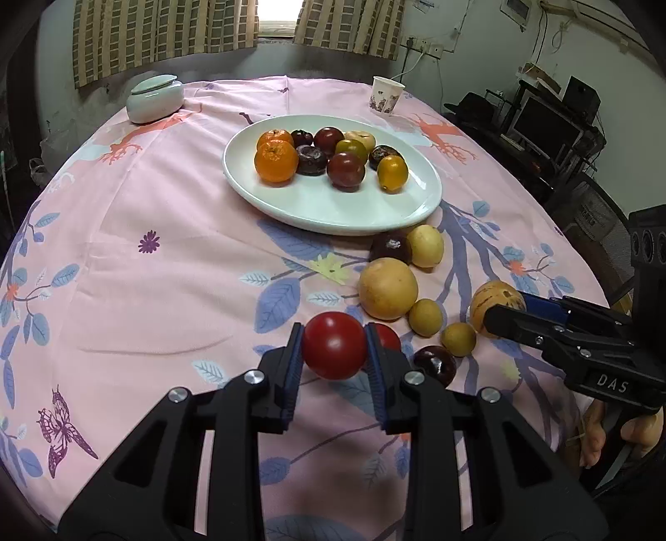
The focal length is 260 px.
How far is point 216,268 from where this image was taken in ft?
0.62

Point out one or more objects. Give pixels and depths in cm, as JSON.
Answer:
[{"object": "plate", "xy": [333, 210], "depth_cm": 25.0}]

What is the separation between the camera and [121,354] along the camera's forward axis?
12.9 centimetres

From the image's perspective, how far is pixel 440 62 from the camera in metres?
0.98

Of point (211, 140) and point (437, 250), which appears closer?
point (437, 250)

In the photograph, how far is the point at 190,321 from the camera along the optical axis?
0.16m

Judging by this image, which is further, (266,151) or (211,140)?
(211,140)

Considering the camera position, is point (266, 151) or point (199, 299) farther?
point (266, 151)

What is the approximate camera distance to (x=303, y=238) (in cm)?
22.2

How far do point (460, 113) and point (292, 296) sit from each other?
1396 mm

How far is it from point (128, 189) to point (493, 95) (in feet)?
5.58

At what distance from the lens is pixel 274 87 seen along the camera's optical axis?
1.699 ft

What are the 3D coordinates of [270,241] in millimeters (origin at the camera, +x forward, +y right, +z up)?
(216, -54, 20)

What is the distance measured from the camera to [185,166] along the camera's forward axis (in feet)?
0.90

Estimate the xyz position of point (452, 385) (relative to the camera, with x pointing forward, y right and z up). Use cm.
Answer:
(15.8, 8.7, -8.9)

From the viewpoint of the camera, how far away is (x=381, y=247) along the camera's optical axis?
8.05 inches

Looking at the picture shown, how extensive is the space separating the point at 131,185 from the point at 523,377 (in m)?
0.47

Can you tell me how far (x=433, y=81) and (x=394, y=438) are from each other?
1.53m
